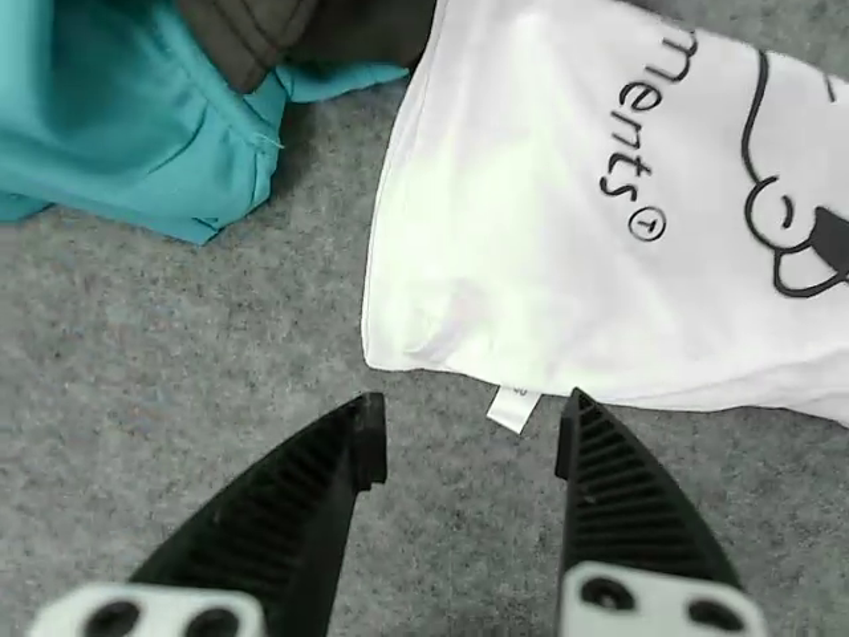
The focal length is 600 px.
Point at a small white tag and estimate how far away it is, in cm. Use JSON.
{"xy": [511, 408], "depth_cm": 23.5}
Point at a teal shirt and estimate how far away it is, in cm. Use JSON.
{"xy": [125, 129], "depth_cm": 17.6}
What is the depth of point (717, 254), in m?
0.21
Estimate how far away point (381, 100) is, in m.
0.20
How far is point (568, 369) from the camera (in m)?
0.22
